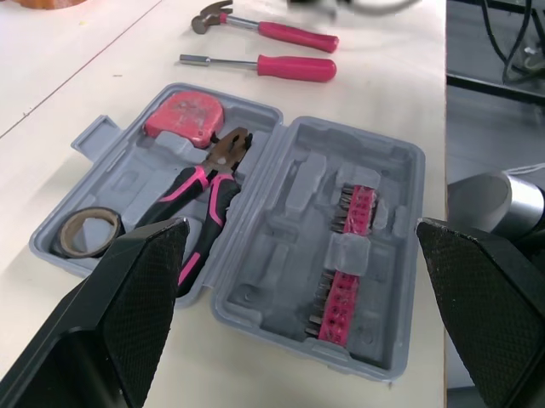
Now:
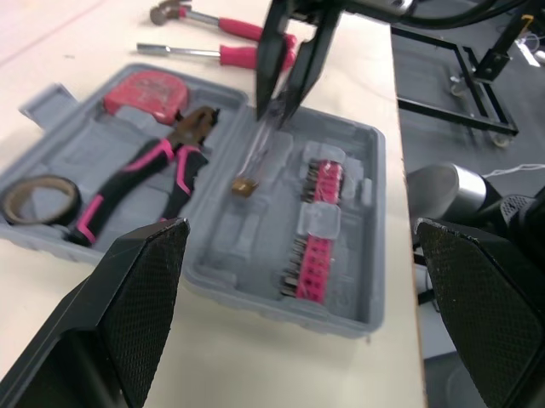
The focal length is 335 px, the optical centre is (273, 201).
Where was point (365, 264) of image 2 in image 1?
[393, 302]
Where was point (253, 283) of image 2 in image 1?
[278, 319]
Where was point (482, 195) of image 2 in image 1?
[539, 209]
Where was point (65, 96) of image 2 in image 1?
[111, 126]
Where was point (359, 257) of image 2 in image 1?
[388, 294]
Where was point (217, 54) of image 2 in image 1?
[255, 64]
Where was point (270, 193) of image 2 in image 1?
[300, 222]
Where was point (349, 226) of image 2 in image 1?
[380, 257]
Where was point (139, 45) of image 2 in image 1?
[181, 57]
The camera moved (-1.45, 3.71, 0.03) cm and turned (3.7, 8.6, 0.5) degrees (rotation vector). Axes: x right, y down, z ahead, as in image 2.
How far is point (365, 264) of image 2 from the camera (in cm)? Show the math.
In image 1: (393, 302)
Lens distortion: small
With the camera's turn undone = (393, 302) rotated by (-3.7, -8.6, -0.5) degrees = (342, 321)
Shift in y = 321 - 264 = 57 px
Pixels from centre = 321 - 201 = 120 px
Depth = (focal length * move down - pixels from centre * move ahead) / shift = (335 * 3.71 - 120 * 0.03) / 57 = (1242.85 - 3.6) / 57 = 1239.25 / 57 = 21.7 cm
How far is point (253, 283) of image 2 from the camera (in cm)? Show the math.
In image 1: (278, 319)
Lens distortion: small
With the camera's turn undone = (278, 319) rotated by (-3.7, -8.6, -0.5) degrees = (228, 345)
Shift in y = 345 - 283 = 62 px
Pixels from centre = 345 - 201 = 144 px
Depth = (focal length * move down - pixels from centre * move ahead) / shift = (335 * 3.71 - 144 * 0.03) / 62 = (1242.85 - 4.32) / 62 = 1238.53 / 62 = 20.0 cm
